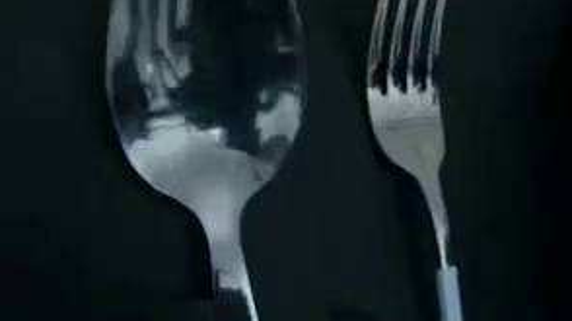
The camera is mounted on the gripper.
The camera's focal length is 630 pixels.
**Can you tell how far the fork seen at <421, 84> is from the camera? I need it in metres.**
0.165 m

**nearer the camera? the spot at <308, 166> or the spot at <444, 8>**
the spot at <308, 166>

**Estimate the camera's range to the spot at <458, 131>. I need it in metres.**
0.172 m

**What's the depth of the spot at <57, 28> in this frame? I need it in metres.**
0.130 m

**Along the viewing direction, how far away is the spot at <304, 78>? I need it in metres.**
0.140 m

